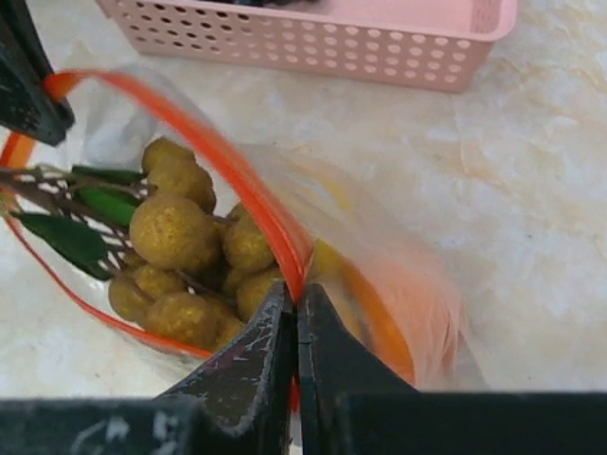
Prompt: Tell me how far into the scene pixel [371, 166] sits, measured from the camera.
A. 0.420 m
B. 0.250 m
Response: A. 0.420 m

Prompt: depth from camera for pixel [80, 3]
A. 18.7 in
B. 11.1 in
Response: A. 18.7 in

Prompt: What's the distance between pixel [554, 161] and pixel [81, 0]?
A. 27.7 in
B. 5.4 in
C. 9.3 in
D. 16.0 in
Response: D. 16.0 in

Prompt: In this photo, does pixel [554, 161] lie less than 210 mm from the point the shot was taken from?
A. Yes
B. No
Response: B. No

